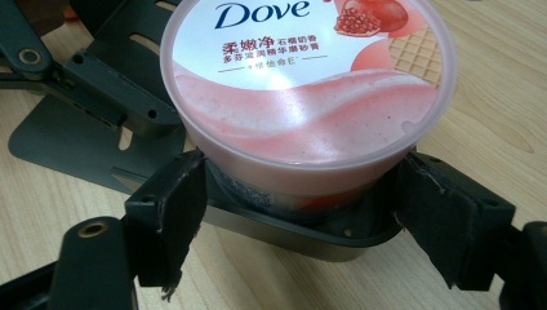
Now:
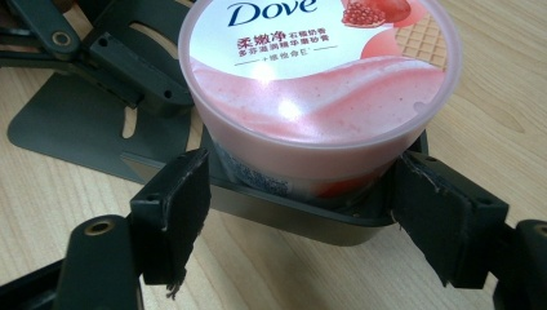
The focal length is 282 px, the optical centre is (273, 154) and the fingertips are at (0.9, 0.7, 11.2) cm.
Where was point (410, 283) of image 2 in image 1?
[401, 299]
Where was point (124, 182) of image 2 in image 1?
[120, 196]
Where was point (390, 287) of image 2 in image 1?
[382, 305]
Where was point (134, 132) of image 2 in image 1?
[131, 143]
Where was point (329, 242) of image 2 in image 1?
[321, 257]
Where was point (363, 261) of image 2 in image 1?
[355, 277]
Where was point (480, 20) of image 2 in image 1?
[488, 33]
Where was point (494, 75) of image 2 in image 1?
[502, 92]
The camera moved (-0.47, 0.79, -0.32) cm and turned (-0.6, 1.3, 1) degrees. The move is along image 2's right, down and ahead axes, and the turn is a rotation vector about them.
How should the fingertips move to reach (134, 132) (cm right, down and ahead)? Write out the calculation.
Match in image 1: (131, 143)
Lens distortion: small
With the camera's turn undone = (131, 143) rotated by (0.6, -1.3, -1) degrees = (123, 142)
Shift in x = 123 - 134 = -11 px
Pixels from centre = 123 - 273 = -150 px
Depth = (focal length * move right - pixels from centre * move ahead) / shift = (282 * (-0.47) - (-150) * (-0.32)) / (-11) = (-132.54 - 48) / (-11) = -180.54 / (-11) = 16.4 cm
Right of the camera = (x - centre x) * depth / focal length = (134 - 273) * 16.4 / 282 = -8.1 cm
Down from the camera = (y - centre y) * depth / focal length = (132 - 154) * 16.4 / 282 = -1.3 cm
Offset = (right, down, depth) - fingertips = (-8.1, -1.3, 16.4) - (0.9, 0.7, 11.2) = (-9.0, -2.0, 5.2) cm
Between the fingers? no
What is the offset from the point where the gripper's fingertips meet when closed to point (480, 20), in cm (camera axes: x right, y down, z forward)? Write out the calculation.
Match in image 1: (488, 33)
Lens distortion: small
With the camera's turn undone = (488, 33) rotated by (0.6, -1.3, -1) degrees = (477, 28)
Shift in y = 28 - 20 = 8 px, too small to triangulate
Depth by eye: about 21.1 cm
Right of the camera: about 15.7 cm
Down from the camera: about -10.2 cm
Offset = (right, down, depth) - fingertips = (15.7, -10.2, 21.1) - (0.9, 0.7, 11.2) = (14.8, -10.9, 9.9) cm
Between the fingers? no
